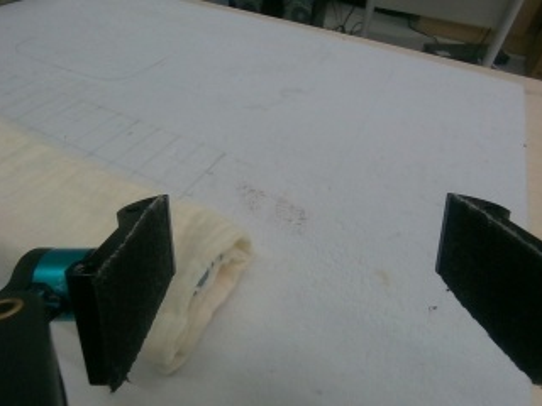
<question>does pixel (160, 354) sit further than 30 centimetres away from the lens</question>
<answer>No.</answer>
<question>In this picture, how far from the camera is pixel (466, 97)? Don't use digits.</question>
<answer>Thirty-five centimetres.</answer>
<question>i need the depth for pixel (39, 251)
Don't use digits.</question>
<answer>Eight centimetres.</answer>
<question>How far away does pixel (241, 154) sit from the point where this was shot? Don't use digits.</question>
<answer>Twenty-six centimetres.</answer>
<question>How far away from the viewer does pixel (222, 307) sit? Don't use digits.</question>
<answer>Seventeen centimetres.</answer>
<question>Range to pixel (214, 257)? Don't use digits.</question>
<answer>Seventeen centimetres.</answer>
